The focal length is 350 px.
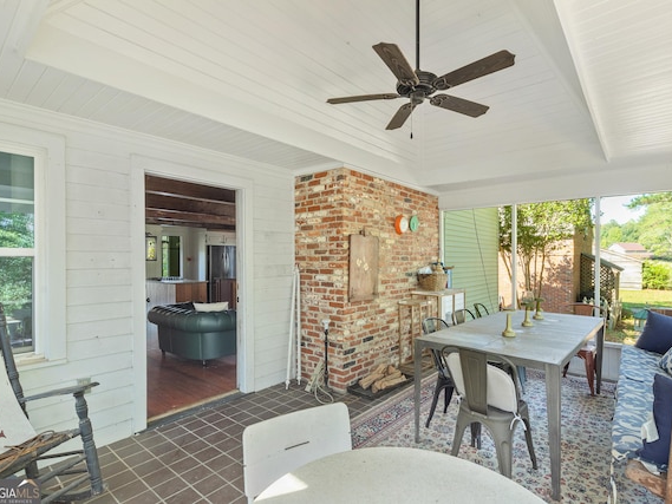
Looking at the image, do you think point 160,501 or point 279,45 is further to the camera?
point 279,45

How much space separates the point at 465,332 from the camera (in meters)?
3.06

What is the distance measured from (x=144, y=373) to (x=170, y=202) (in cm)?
396

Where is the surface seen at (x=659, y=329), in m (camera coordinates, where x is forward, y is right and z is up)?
(3.53, 3.36, -0.81)

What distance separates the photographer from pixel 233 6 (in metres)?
2.50

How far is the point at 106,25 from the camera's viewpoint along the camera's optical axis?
214 cm

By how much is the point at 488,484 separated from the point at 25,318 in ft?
9.86

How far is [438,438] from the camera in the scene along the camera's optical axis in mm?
2797

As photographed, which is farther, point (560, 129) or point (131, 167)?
point (560, 129)

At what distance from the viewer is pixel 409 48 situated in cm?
363

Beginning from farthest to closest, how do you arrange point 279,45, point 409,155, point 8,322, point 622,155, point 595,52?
point 409,155 → point 622,155 → point 279,45 → point 8,322 → point 595,52

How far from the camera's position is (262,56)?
2.83 m

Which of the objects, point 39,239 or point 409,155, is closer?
point 39,239

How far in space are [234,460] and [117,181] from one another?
2.32m

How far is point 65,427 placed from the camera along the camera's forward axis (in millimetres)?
2543

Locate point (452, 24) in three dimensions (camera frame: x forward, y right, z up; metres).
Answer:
(3.24, 1.10, 2.14)

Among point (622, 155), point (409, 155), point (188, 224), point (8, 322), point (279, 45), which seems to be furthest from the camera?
point (188, 224)

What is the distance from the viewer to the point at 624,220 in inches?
162

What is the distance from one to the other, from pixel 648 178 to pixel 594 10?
3261 millimetres

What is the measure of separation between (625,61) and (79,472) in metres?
4.12

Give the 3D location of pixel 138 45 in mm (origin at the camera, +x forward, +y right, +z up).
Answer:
(2285, -1276, 1340)

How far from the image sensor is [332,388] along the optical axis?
3.78m

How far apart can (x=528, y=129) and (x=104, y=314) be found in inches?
183
